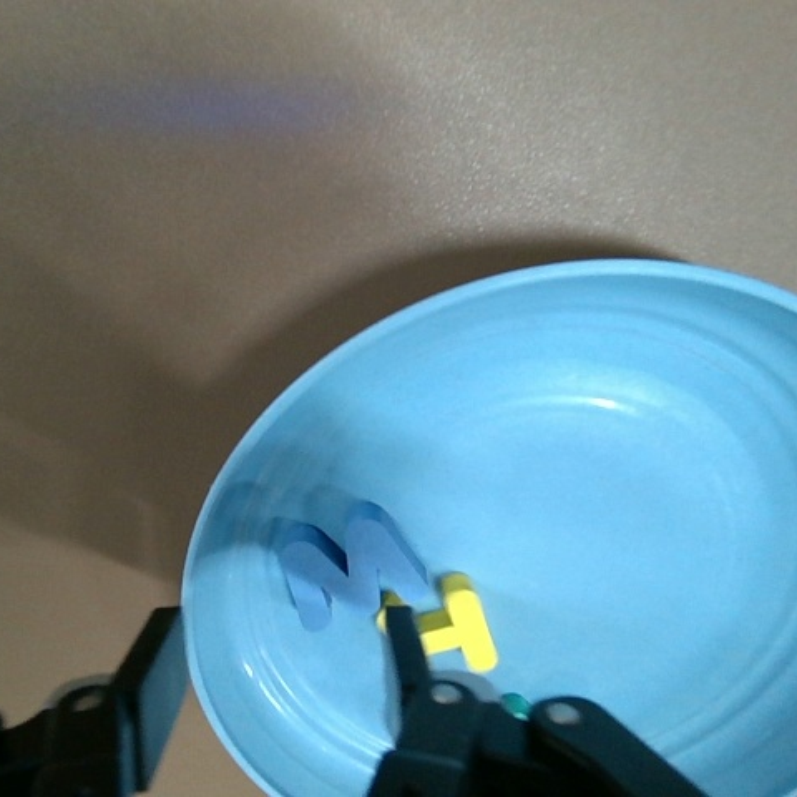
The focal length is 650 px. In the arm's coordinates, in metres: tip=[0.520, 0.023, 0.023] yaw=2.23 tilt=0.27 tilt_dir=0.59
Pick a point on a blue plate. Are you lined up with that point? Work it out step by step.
Blue plate: at (621, 447)
Spot straight below the gripper: (288, 589)
Gap right in the image ≈ 0.090 m
Gap up in the image ≈ 0.041 m
Image right, in the arm's axes = (cos(yaw), sin(yaw)) = (cos(2.23), sin(2.23)) = (-0.612, 0.790)
Image up, in the arm's axes = (-sin(yaw), cos(yaw)) = (-0.790, -0.612)
Move = gap right × image right + gap up × image up = 0.090 × (-0.612, 0.790) + 0.041 × (-0.790, -0.612) = (-0.087, 0.046) m
New position = tip + move = (0.520, 0.023) + (-0.087, 0.046) = (0.433, 0.069) m
Length of the move = √((-0.087)² + 0.046²) = 0.098 m
Lined up (within 0.02 m)? 0.098 ≥ 0.02, so no
